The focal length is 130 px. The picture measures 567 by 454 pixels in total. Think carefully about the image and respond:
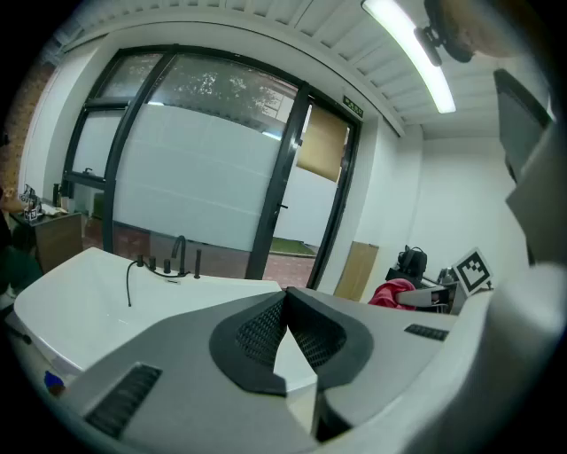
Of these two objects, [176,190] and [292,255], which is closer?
[176,190]

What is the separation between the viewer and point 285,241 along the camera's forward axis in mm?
1524

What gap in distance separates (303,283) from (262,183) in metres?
1.43

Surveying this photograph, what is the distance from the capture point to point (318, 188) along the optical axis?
4.911 ft

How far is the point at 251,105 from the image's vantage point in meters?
1.00

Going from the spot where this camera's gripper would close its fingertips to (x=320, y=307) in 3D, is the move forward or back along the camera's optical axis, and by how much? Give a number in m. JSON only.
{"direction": "back", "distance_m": 0.034}

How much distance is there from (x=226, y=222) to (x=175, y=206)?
47.9 cm

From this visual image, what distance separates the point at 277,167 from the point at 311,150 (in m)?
0.47

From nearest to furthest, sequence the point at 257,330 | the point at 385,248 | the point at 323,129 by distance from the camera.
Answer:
the point at 257,330 → the point at 323,129 → the point at 385,248

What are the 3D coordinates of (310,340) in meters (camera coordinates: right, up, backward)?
(0.018, -0.079, -0.075)

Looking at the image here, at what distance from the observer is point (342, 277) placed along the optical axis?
1465mm

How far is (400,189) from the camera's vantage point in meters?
1.50

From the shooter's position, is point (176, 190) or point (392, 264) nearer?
point (176, 190)

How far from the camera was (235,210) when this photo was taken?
3.932ft

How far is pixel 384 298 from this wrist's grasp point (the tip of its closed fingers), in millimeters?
227

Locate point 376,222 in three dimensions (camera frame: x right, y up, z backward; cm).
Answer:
(119.8, 6.4, -154.5)

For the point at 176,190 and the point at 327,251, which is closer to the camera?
the point at 176,190

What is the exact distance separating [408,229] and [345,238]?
911 millimetres

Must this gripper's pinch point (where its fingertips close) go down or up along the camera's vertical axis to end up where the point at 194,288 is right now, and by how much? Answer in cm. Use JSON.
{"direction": "down", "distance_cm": 32.8}

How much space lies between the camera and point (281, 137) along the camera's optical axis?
3.899ft

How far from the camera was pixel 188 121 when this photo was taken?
82.8 centimetres

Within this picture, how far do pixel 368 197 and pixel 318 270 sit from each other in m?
1.13

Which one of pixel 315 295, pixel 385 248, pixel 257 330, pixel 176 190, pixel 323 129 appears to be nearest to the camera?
pixel 257 330

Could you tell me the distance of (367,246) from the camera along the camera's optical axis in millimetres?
1526

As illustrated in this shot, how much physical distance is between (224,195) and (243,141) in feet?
1.72

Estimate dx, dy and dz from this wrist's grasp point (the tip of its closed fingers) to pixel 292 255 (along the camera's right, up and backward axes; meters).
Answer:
(0.089, -0.307, -1.536)

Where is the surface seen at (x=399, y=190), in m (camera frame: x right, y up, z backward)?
(1.602, 0.518, -1.510)
